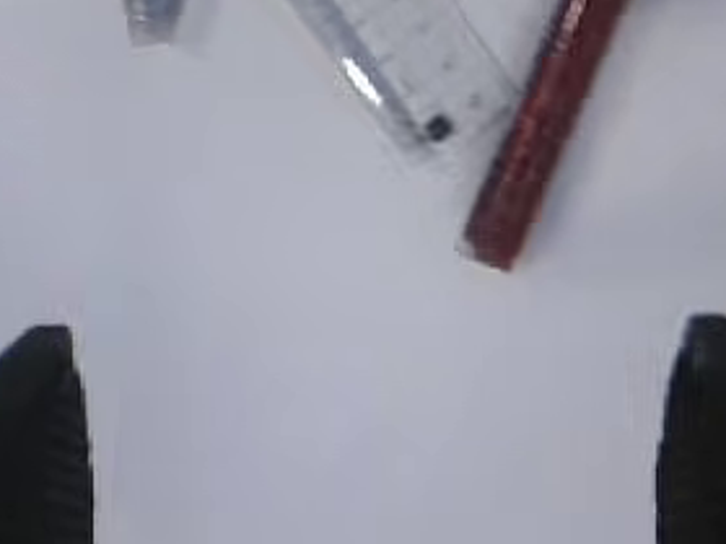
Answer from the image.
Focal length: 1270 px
Input: What's the z-distance of the red pen near column 584, row 24 from the camera? Report lengths in meters.
Output: 0.276
Input: What depth does the camera see the surface at column 457, row 94 at? Report lengths in meters.
Output: 0.294
Input: From where this photo was taken, how far away is the surface at column 239, row 161? Report lengths in meters.
Output: 0.311
